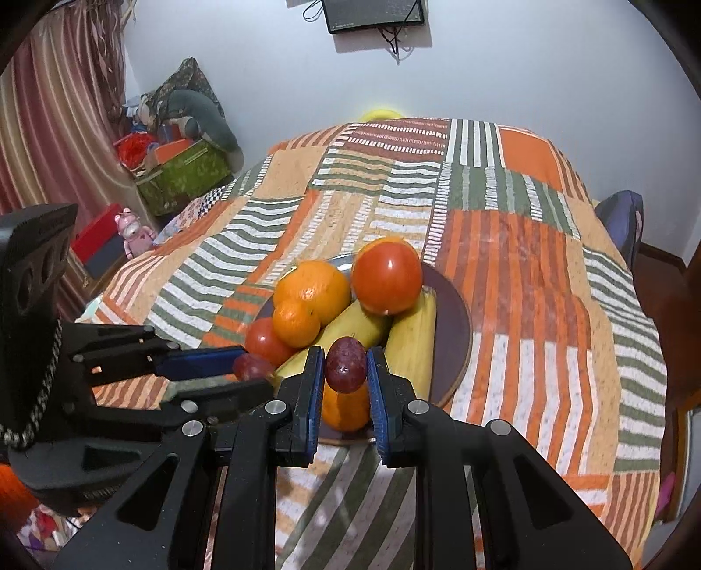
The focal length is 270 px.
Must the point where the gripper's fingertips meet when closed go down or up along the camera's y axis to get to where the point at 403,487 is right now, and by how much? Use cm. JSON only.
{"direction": "down", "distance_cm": 8.6}

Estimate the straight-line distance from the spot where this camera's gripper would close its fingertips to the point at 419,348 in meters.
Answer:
0.058

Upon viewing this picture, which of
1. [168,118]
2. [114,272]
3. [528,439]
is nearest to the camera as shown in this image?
[528,439]

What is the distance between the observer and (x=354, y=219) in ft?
1.163

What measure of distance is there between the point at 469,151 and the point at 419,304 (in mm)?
355

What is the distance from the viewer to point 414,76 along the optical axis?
0.836m

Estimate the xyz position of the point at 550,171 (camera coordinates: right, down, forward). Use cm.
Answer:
(36.2, -20.9, 33.3)

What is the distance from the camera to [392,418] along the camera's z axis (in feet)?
0.241

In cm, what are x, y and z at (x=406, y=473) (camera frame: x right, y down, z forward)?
(4.1, 11.6, 14.1)

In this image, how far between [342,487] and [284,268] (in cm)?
24.2

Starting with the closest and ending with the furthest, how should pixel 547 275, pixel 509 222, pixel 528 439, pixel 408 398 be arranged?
pixel 408 398, pixel 528 439, pixel 547 275, pixel 509 222

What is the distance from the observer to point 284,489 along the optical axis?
148 mm

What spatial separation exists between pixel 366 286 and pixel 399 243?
3.7cm

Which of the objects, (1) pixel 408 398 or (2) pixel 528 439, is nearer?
(1) pixel 408 398

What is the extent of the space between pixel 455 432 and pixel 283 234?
1.143 ft

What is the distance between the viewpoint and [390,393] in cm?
8.6

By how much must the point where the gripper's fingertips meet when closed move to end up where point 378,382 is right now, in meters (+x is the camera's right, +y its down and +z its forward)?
(0.012, -0.004, -0.037)

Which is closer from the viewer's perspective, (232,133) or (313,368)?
(313,368)

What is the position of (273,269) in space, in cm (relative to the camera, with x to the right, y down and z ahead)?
(-8.4, -2.6, 32.2)

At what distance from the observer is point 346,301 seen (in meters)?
0.222

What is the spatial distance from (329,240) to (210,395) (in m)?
0.269

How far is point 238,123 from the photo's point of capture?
1.254 metres

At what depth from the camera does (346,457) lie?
0.522 feet

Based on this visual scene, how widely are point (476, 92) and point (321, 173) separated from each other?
36.50 inches

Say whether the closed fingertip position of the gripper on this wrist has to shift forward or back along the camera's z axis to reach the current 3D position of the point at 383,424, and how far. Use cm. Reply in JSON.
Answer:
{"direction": "back", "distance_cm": 5.7}

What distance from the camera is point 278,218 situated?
39.8 centimetres

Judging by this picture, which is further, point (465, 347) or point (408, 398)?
point (465, 347)
